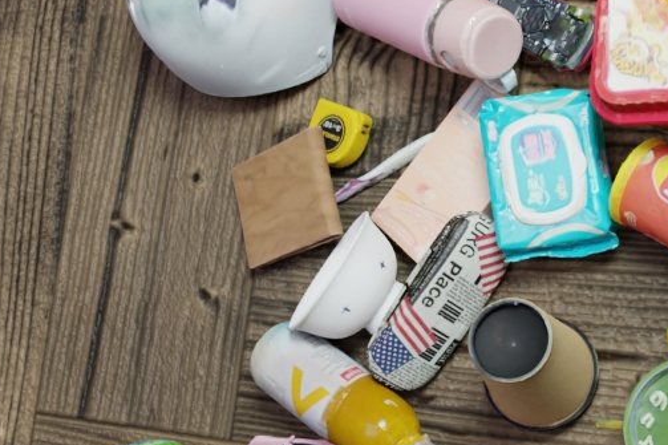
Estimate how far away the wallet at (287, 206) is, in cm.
109.0
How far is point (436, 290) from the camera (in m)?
0.975
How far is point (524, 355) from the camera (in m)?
0.870
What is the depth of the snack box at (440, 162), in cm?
102.5
